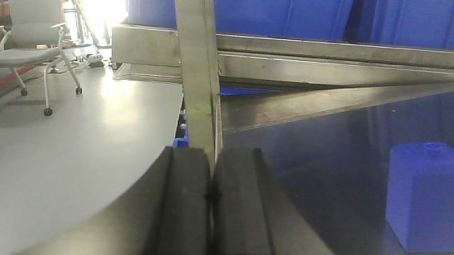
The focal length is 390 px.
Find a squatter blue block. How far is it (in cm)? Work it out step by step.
Position in the image: (423, 215)
Endpoints: (423, 143), (423, 252)
Size in the image = 252 − 143 = 109 px
Actual size ≈ 8.1 cm
Distance from the camera = focal length × actual size ÷ size in the image = 390 × 8.1 ÷ 109 = 29.0 cm
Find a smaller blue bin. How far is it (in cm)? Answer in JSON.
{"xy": [412, 0], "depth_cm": 70.2}
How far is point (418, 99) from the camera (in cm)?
59.9
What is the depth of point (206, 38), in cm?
63.6
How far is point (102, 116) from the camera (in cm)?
250.2
